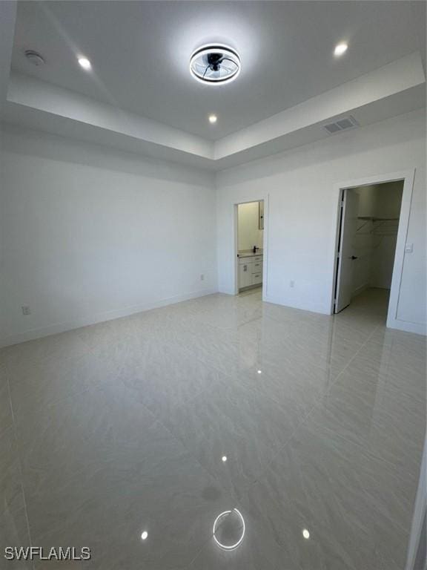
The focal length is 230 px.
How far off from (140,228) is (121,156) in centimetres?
114

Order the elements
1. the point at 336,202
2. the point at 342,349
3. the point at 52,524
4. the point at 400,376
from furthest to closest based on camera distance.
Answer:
the point at 336,202, the point at 342,349, the point at 400,376, the point at 52,524

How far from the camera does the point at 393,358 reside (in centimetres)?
259

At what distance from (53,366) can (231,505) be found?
7.55ft

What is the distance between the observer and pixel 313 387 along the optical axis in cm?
215

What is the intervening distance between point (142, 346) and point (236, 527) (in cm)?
215

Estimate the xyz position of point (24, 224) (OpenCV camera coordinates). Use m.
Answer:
(-2.44, -0.78, 3.02)

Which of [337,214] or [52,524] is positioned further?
[337,214]

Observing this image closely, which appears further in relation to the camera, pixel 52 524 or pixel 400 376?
pixel 400 376

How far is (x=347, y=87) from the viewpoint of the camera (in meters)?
2.66

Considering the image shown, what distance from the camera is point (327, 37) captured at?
6.65ft

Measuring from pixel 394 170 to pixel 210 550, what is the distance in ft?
13.5

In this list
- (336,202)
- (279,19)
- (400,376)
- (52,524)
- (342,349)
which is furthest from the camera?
(336,202)

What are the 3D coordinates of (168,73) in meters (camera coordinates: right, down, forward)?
(-0.47, -2.20, 2.44)

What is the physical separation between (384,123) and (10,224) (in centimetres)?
494

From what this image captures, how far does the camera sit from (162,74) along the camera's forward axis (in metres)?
2.45

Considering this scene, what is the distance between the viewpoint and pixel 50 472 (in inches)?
55.5

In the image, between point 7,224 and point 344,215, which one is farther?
point 344,215

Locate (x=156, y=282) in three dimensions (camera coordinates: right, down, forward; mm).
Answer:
(-1089, -50, 4496)

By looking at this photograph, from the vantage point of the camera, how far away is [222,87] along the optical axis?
2.67 meters

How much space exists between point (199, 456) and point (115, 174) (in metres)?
3.90

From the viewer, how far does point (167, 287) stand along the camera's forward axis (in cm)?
467

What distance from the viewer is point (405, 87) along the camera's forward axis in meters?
2.34
